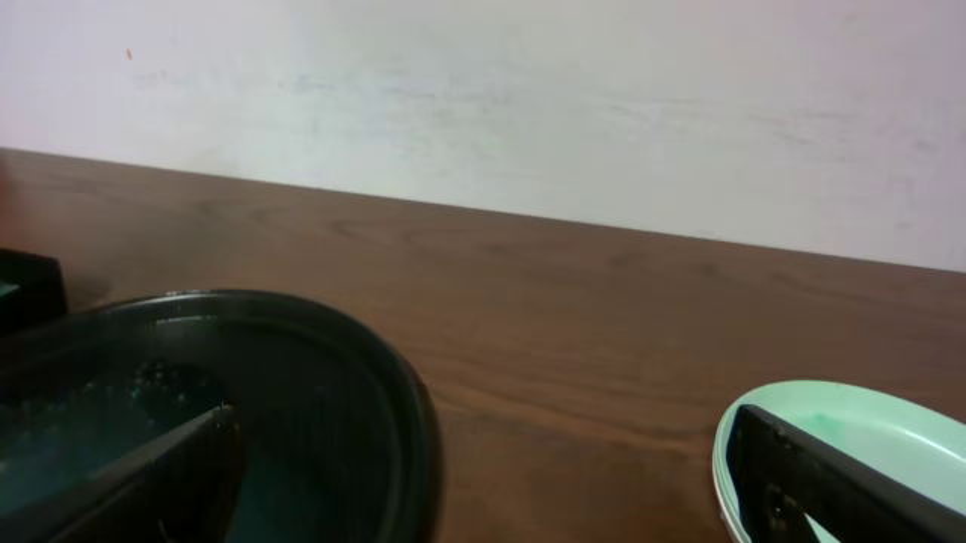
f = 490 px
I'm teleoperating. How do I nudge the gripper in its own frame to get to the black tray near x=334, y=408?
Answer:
Left: 3.8 inches, down: 5.8 inches and forward: 7.3 inches
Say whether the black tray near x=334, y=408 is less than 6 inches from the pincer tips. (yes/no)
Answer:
No
